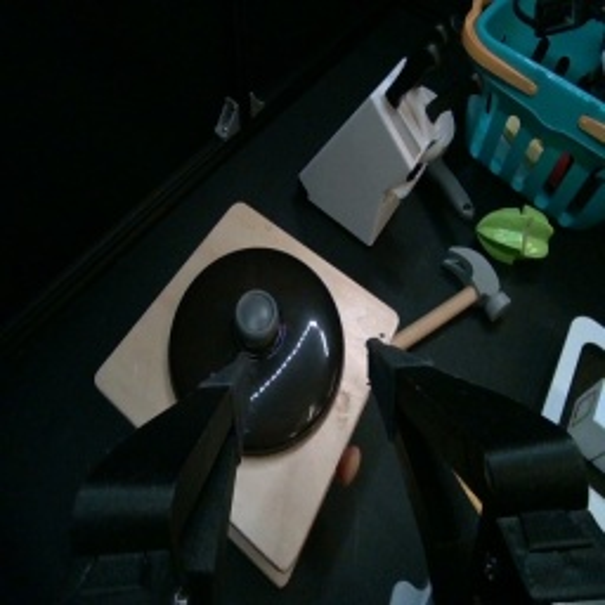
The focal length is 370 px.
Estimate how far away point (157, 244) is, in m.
0.442
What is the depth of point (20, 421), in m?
0.352
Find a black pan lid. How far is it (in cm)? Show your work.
Position in the image: (265, 303)
Edge pixels: (190, 289), (330, 404)
Apparent size = sqrt((330 - 190)^2 + (404 - 289)^2) = 181 px
True size ≈ 12.7 cm
Distance from the camera = focal length * true size / apparent size = 370 * 12.7 / 181 = 26.0 cm
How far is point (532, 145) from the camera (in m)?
0.436
